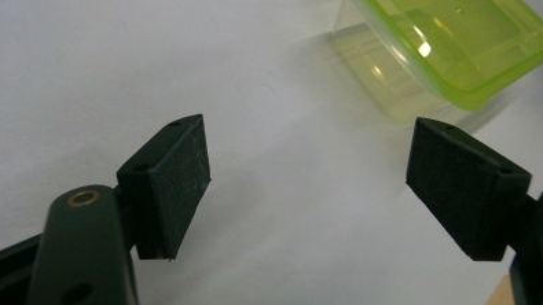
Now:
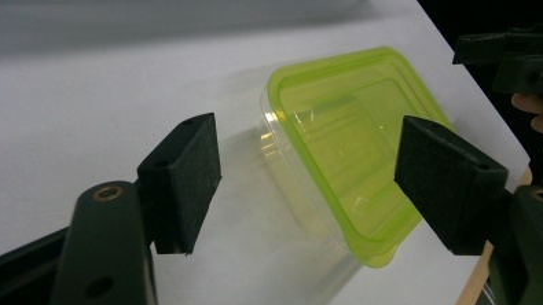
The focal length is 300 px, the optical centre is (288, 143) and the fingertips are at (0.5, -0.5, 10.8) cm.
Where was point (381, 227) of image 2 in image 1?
[479, 83]
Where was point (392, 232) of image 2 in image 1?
[490, 85]
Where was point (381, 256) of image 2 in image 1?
[477, 102]
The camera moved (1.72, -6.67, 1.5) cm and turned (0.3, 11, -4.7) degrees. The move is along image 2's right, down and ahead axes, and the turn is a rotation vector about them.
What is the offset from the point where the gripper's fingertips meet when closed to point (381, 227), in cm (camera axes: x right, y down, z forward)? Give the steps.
Same point in image 1: (479, 83)
Lens distortion: small
Corrected for the turn = (479, 83) rotated by (-0.3, -11, 4.7) degrees = (410, 102)
Parallax in y = 102 - 227 = -125 px
Pixels from centre = 102 - 143 = -41 px
Depth = (focal length × move down - pixels from centre × move ahead) / parallax = (300 × (-6.67) - (-41) × 1.5) / (-125) = (-2001 - (-61.5)) / (-125) = -1939.5 / (-125) = 15.5 cm
Right of the camera = (x - centre x) × depth / focal length = (381 - 288) × 15.5 / 300 = 4.8 cm
Down from the camera = (y - centre y) × depth / focal length = (227 - 143) × 15.5 / 300 = 4.3 cm
Offset = (right, down, depth) - fingertips = (4.8, 4.3, 15.5) - (0.5, -0.5, 10.8) = (4.3, 4.8, 4.7) cm
Is that point where the fingertips would close? no
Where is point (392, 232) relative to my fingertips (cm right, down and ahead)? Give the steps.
Same point in image 1: (490, 85)
Lens distortion: small
Corrected for the turn = (490, 85) rotated by (-0.3, -11, 4.7) degrees = (418, 105)
Parallax in y = 105 - 232 = -127 px
Pixels from centre = 105 - 143 = -38 px
Depth = (focal length × move down - pixels from centre × move ahead) / parallax = (300 × (-6.67) - (-38) × 1.5) / (-127) = (-2001 - (-57)) / (-127) = -1944 / (-127) = 15.3 cm
Right of the camera = (x - centre x) × depth / focal length = (392 - 288) × 15.3 / 300 = 5.3 cm
Down from the camera = (y - centre y) × depth / focal length = (232 - 143) × 15.3 / 300 = 4.5 cm
Offset = (right, down, depth) - fingertips = (5.3, 4.5, 15.3) - (0.5, -0.5, 10.8) = (4.8, 5.0, 4.5) cm
Is that point where the fingertips would close? no
